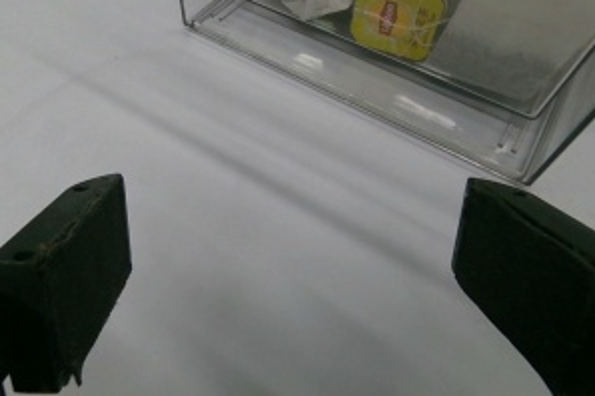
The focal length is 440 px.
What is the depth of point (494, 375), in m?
0.12
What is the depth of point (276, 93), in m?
0.18
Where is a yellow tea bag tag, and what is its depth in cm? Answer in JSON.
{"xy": [400, 15], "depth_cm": 16.2}
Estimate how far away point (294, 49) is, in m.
0.19
